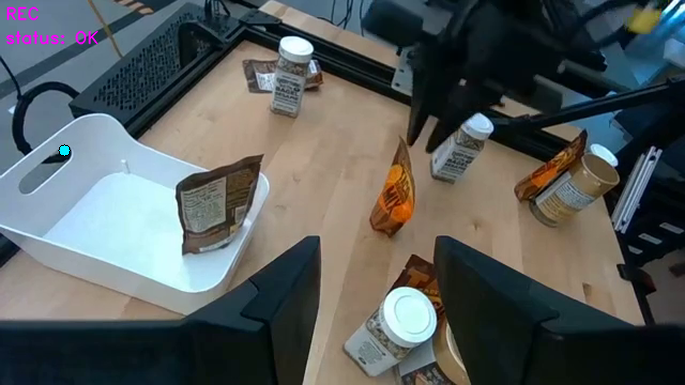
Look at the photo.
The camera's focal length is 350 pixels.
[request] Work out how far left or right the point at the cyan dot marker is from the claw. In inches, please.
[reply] left: 11.0
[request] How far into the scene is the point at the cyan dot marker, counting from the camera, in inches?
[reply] 13.0
